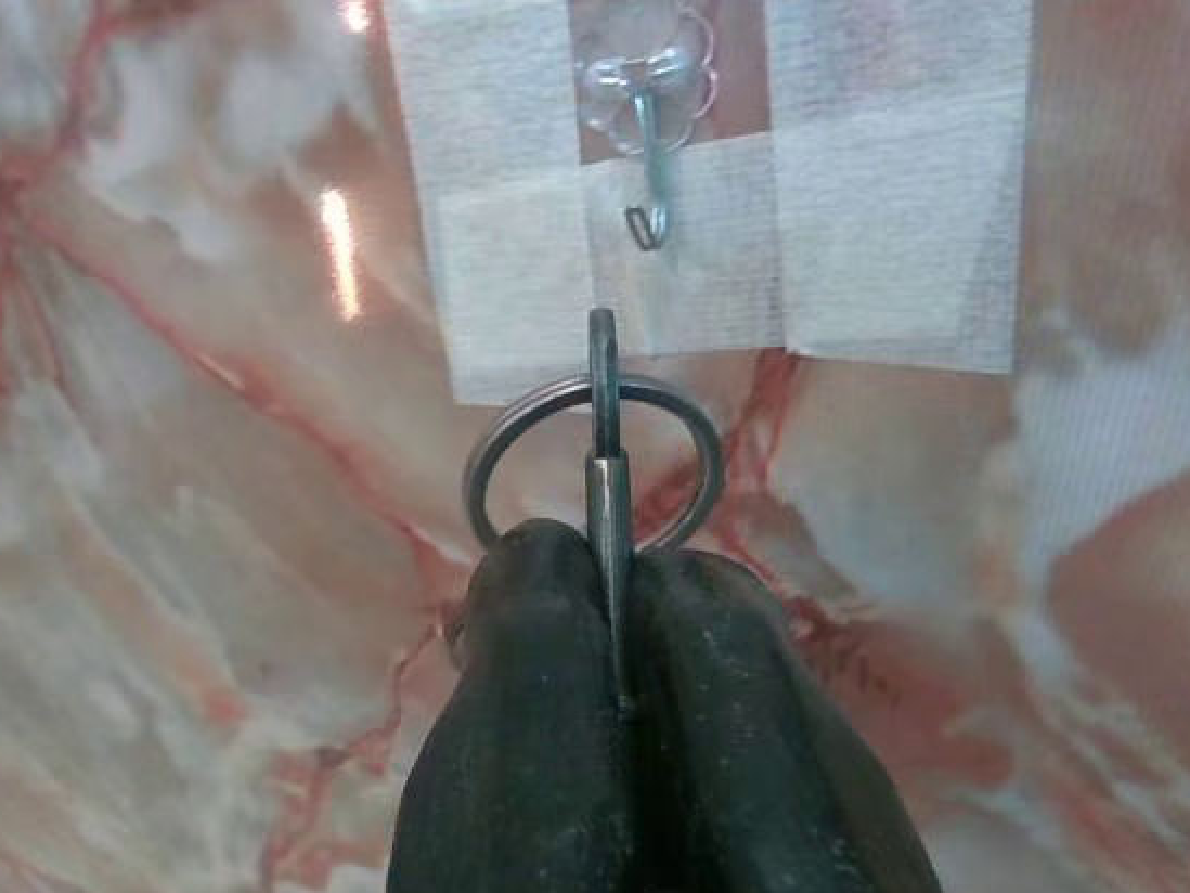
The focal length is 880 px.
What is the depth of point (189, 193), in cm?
18.9
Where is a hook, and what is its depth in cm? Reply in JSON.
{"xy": [649, 228], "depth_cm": 14.9}
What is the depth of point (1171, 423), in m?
0.130
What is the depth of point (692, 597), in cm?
8.0
